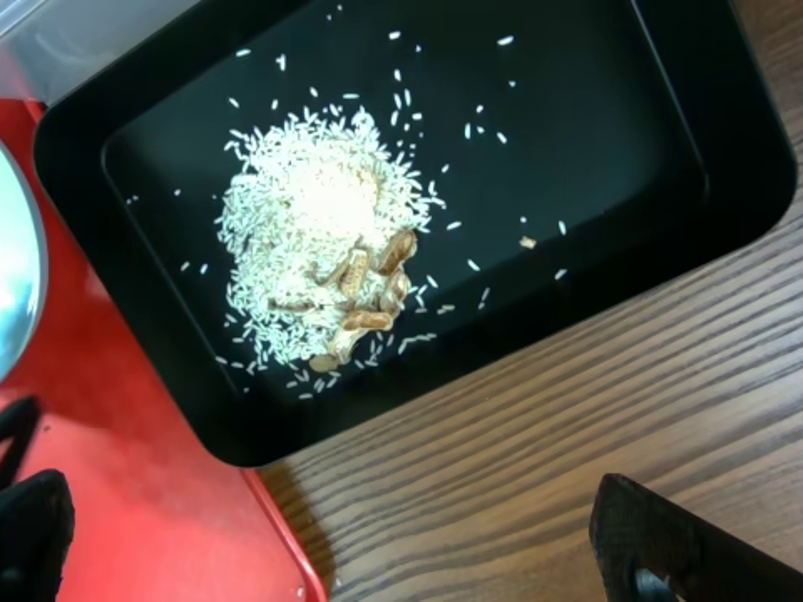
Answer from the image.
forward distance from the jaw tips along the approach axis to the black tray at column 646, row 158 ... 17 centimeters
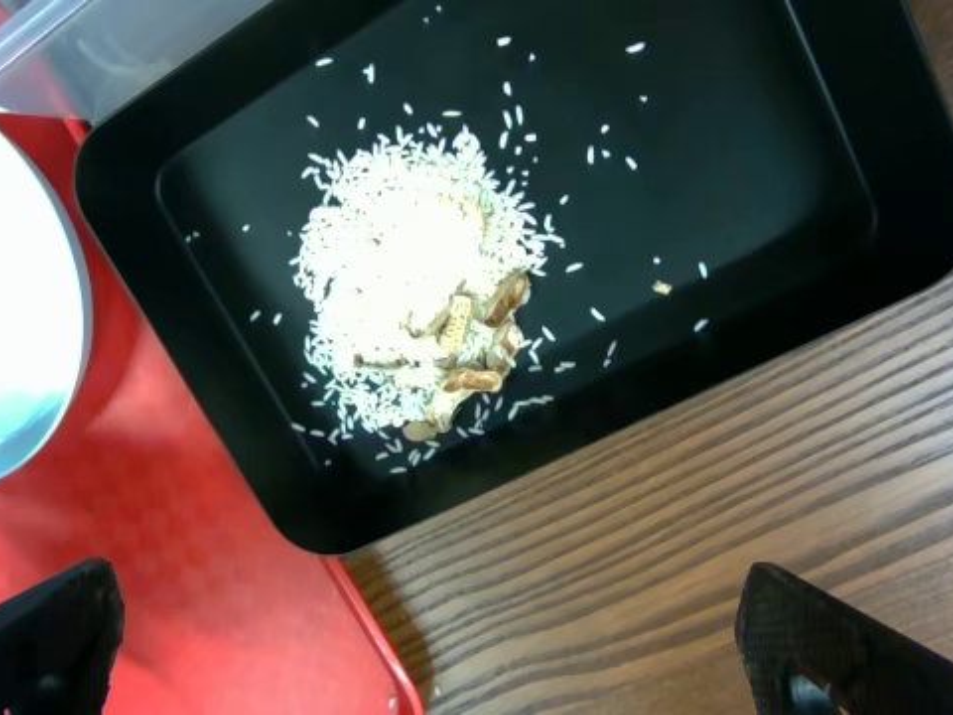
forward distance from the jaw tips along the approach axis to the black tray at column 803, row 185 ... 17 centimeters
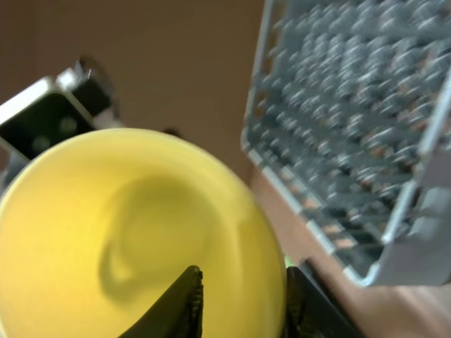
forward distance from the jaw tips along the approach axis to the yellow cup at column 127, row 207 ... 4 centimeters
